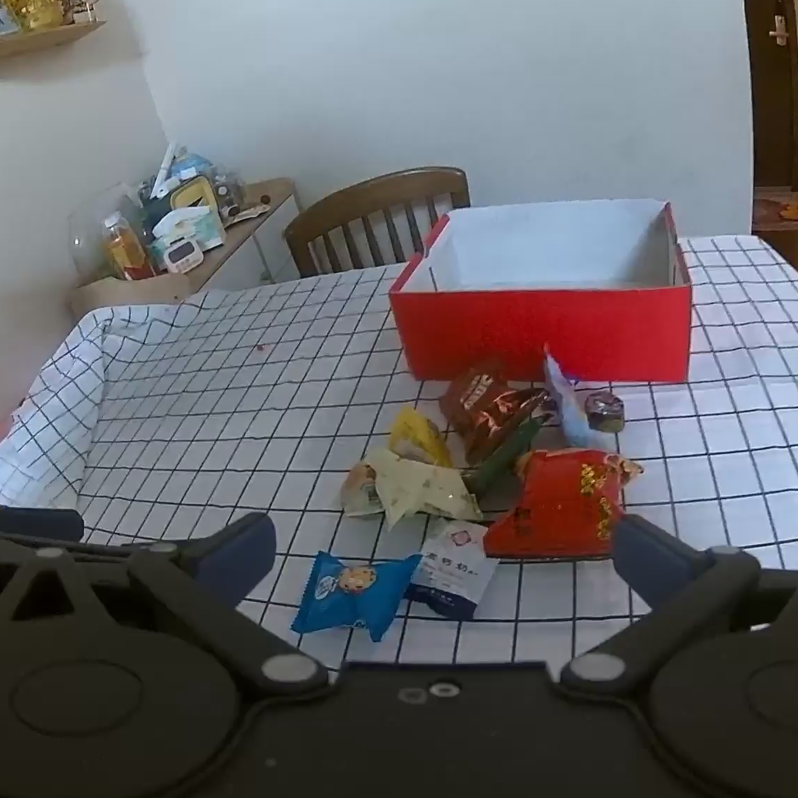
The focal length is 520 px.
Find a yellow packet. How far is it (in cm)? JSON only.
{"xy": [419, 438], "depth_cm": 43.9}
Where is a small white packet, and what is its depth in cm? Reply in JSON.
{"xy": [454, 568], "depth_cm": 35.2}
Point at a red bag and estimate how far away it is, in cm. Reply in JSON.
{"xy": [563, 505], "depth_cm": 32.8}
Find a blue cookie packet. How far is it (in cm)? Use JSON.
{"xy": [353, 590], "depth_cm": 32.7}
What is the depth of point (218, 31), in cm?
104.4
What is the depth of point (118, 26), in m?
0.946
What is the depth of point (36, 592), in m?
0.061
